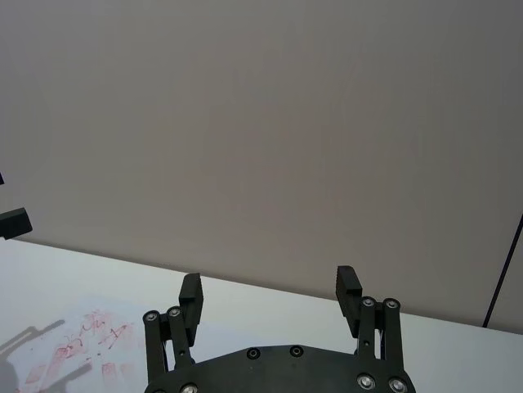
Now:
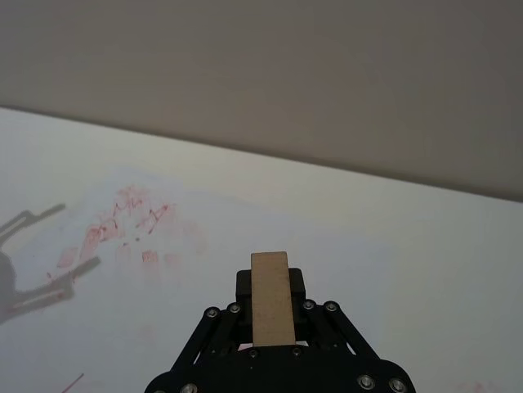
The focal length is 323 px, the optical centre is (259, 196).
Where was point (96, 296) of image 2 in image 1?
out of view
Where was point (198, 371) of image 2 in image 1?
on the gripper
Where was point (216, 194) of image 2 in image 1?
hidden
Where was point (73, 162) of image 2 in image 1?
[48, 291]
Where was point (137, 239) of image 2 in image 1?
[99, 354]
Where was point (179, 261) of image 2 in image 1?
[133, 370]
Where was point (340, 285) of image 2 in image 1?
hidden
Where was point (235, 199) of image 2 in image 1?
hidden
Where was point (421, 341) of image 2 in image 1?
out of view
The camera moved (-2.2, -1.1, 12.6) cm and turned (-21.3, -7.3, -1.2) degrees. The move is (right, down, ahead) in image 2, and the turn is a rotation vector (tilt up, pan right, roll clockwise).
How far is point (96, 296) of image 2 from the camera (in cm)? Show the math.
Match in image 1: out of view, so can't triangulate
Depth ≈ 25.5 cm
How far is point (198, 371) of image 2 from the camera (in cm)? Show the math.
Match in image 1: it moves with the camera, so can't triangulate
Depth ≈ 10.4 cm
